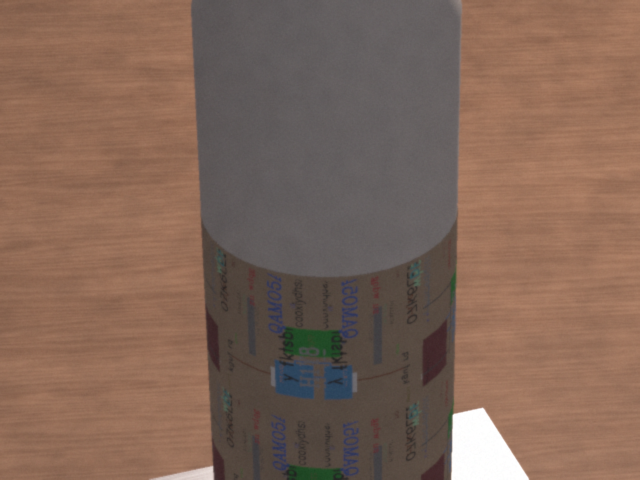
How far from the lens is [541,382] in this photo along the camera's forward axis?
2.370 metres

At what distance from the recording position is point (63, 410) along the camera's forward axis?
2.342 metres

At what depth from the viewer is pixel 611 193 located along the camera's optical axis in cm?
266.9

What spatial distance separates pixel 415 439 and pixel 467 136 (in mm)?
1972

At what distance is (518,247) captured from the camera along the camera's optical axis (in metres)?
2.578

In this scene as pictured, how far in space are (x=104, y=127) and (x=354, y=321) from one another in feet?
6.727

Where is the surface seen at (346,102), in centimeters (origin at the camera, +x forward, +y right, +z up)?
(73.7, 0.8, 4.3)

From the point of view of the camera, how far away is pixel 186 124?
9.226 feet

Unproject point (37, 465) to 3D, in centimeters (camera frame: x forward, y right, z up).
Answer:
(226.9, -27.2, -21.7)

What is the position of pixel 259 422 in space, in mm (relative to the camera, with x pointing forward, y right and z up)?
(814, -21, -63)

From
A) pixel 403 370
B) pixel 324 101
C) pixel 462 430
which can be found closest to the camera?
pixel 324 101

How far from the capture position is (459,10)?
0.760m

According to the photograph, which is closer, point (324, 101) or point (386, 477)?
point (324, 101)

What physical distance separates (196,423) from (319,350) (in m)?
1.545

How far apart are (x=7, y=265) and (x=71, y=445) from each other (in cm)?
33.3

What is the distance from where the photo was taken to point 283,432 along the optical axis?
2.659 feet

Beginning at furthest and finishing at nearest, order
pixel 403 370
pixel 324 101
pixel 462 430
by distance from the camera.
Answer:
1. pixel 462 430
2. pixel 403 370
3. pixel 324 101

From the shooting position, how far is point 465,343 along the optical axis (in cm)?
242.8

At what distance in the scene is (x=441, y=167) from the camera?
0.773 m

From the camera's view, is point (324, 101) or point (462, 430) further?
point (462, 430)

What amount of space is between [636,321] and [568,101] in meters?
0.464

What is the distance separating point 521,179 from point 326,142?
196.6cm

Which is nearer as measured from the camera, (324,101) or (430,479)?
(324,101)
